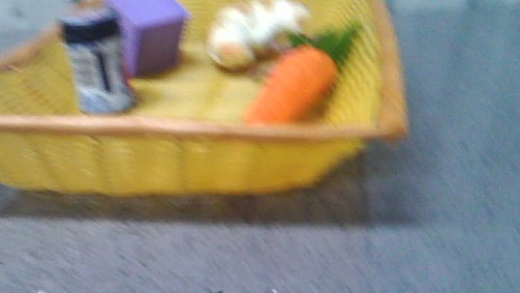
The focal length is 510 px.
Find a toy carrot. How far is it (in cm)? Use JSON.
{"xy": [302, 77], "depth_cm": 35.2}
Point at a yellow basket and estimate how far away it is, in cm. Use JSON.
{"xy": [4, 117], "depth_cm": 27.0}
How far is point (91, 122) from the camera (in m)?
0.259
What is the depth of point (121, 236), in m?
0.293
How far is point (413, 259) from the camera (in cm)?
25.5
